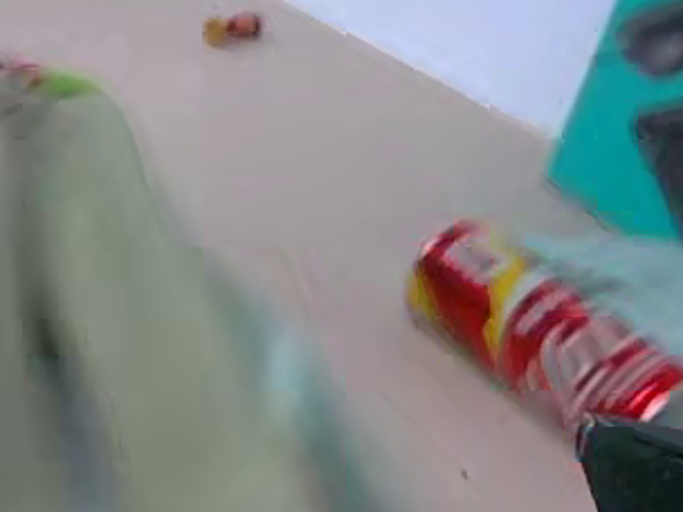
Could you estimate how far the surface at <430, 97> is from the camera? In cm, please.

About 77.0 centimetres.

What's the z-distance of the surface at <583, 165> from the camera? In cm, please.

Its depth is about 64.5 centimetres.

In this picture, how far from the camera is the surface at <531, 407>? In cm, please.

Around 42.7 centimetres.

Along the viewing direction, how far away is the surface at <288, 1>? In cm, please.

90.3 centimetres or so.

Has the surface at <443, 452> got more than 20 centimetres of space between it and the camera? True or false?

true

